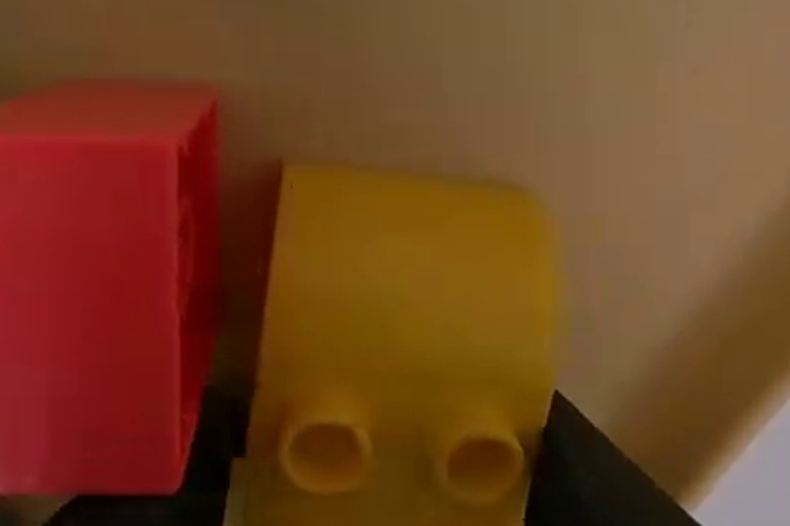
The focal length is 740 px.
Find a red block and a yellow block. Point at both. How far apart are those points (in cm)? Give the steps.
Red block: at (61, 206), depth ≈ 5.7 cm
Yellow block: at (409, 363), depth ≈ 7.5 cm
Difference in the image plane ≈ 3.3 cm
Depth difference = 7.5 − 5.7 = 1.8 cm
Straight-line distance = √(difference in the image plane² + depth difference²) = √(3.3² + 1.8²) = 3.8 cm
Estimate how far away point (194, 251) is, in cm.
7.0
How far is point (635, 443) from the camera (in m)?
0.102
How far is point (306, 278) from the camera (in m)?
0.076
